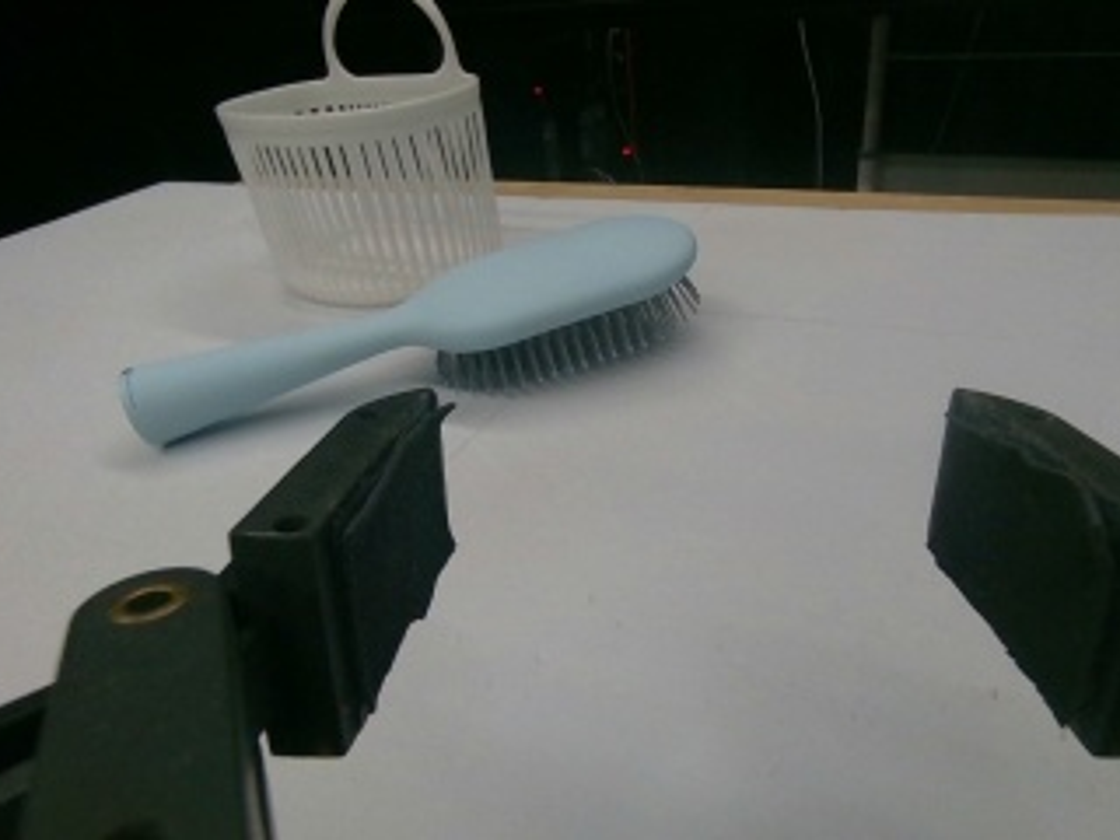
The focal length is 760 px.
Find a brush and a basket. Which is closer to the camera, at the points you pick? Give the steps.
Brush: pixel (554, 306), depth: about 27.6 cm
Basket: pixel (358, 148), depth: about 33.2 cm
Comparison: 27.6 < 33.2
Closer: brush
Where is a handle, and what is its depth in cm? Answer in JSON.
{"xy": [453, 68], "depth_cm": 37.9}
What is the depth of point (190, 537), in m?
0.238
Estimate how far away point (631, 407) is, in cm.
27.8
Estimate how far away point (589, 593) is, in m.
0.202
